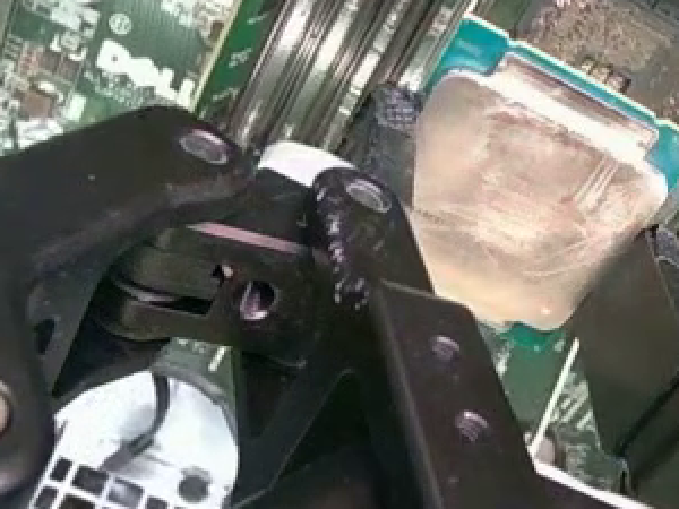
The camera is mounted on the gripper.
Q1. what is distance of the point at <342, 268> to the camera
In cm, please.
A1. 10.0 cm.

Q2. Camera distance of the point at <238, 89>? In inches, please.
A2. 8.8 in.

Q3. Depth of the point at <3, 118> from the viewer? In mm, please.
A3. 250 mm.

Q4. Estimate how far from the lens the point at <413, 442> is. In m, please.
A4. 0.074 m.

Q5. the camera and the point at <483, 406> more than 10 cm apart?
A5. No.

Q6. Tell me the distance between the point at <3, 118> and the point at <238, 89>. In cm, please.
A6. 6.9 cm.

